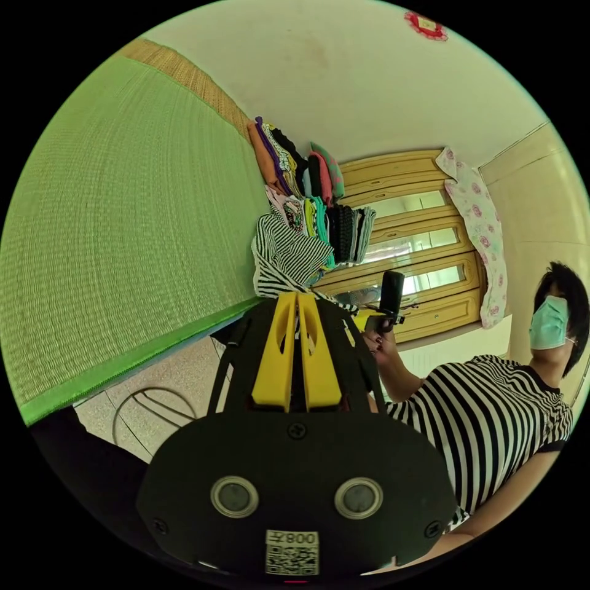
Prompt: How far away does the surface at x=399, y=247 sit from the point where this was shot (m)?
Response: 1.52 meters or so.

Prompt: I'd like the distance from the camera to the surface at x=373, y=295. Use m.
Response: Approximately 1.74 meters.

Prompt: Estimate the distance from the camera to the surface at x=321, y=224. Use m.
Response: About 0.85 meters.

